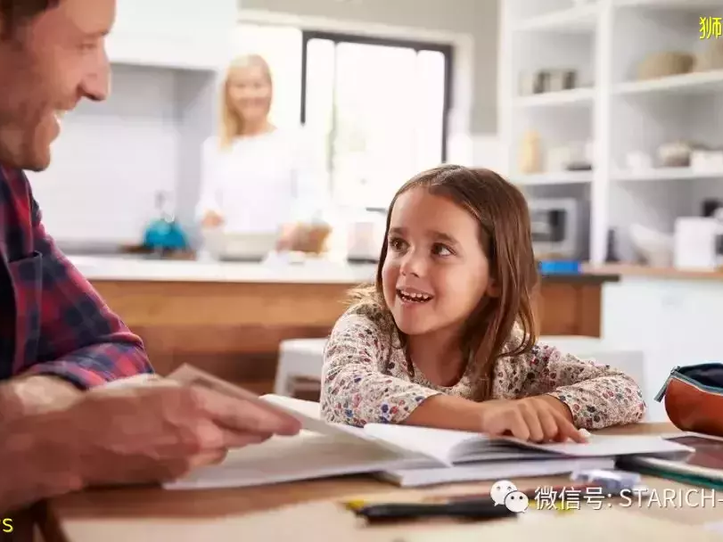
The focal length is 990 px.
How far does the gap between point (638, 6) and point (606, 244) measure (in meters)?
1.16

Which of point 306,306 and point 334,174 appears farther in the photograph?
point 334,174

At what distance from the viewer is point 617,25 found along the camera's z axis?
190 inches

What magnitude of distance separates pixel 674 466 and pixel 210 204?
3070 mm

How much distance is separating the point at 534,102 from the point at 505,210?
398 centimetres

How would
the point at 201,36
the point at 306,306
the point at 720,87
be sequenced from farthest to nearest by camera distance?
the point at 720,87 > the point at 201,36 > the point at 306,306

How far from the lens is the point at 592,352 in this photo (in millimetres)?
2401

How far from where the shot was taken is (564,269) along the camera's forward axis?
2919 millimetres

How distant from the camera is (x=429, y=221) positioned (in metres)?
1.40

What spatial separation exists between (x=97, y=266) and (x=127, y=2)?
172cm

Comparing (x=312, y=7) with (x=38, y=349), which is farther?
(x=312, y=7)

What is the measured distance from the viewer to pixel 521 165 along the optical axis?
5380 mm

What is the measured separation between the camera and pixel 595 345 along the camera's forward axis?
99.7 inches

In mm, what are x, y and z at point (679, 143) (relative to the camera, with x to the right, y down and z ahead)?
(1483, -597, 4676)

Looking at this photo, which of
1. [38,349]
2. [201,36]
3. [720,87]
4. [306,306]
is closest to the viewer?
[38,349]

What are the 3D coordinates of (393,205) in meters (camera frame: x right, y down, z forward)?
(0.05, -0.10, 1.48)

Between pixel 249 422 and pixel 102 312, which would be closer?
pixel 249 422

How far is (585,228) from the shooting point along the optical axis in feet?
17.3

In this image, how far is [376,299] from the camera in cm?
149

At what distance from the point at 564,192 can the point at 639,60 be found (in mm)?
886

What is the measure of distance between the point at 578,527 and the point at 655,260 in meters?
4.24

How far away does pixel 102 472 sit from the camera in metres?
0.70

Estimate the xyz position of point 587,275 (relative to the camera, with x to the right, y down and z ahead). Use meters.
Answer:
(0.62, 0.01, 2.75)
